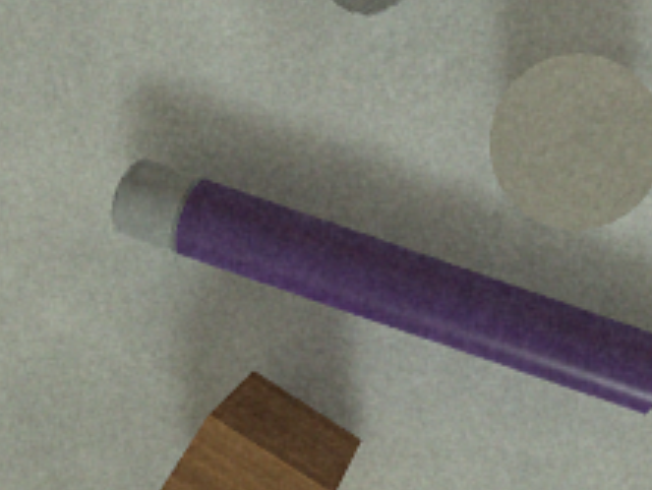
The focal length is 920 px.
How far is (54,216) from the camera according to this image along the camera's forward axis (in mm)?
201

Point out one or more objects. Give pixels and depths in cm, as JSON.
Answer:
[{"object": "marker", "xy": [414, 293], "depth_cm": 17.1}, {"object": "cylinder", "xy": [576, 143], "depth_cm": 13.4}, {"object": "block", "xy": [252, 485], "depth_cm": 17.2}]

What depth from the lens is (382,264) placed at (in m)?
0.173

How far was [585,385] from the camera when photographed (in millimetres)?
168

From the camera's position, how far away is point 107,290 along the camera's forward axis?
20.2 centimetres

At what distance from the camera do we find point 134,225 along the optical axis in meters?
0.182

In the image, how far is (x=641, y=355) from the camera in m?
0.165

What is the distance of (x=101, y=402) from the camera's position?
0.206 metres
